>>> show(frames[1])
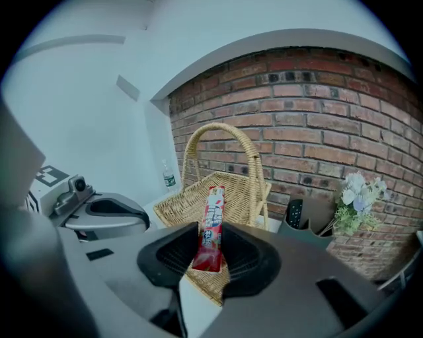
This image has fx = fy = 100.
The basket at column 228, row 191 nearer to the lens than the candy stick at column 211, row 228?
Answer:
No
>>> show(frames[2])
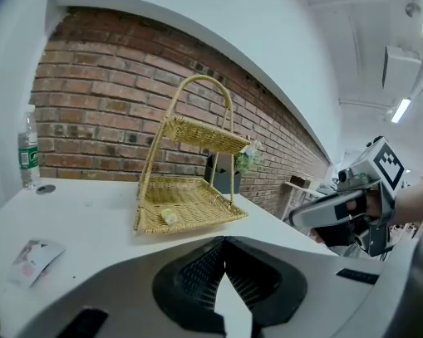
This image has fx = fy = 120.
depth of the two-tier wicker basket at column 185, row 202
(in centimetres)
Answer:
Maybe 34.3 centimeters.
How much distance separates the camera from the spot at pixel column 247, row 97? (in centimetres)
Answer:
Maybe 74.0 centimeters.
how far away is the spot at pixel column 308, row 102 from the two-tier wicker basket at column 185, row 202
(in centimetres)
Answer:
My estimate is 138.6 centimeters.
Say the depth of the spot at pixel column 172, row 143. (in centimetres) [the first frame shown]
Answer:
About 78.1 centimeters from the camera.
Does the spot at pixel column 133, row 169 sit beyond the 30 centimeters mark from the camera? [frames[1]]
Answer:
Yes
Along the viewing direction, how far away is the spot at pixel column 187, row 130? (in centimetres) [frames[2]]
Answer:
Roughly 18.7 centimeters.
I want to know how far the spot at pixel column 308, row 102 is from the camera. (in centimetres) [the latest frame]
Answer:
It's 94.3 centimeters away.
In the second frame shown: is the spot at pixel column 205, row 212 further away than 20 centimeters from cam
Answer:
Yes
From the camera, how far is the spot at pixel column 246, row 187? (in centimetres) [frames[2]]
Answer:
Approximately 97.6 centimeters.
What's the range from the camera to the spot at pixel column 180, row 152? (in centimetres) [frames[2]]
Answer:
Approximately 61.8 centimeters.
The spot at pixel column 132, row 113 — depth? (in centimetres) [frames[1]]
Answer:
Roughly 54.2 centimeters from the viewpoint.
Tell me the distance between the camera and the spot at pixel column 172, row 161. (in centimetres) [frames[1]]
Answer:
Its depth is about 80.9 centimeters.
